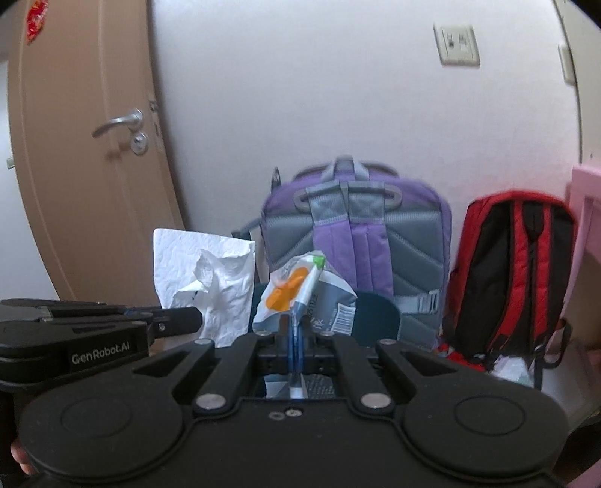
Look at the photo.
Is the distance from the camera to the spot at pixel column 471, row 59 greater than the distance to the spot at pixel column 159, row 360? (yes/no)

Yes

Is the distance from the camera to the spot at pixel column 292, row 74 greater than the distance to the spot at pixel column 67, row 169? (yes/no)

No

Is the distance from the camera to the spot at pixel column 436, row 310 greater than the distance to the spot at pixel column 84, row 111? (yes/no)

No

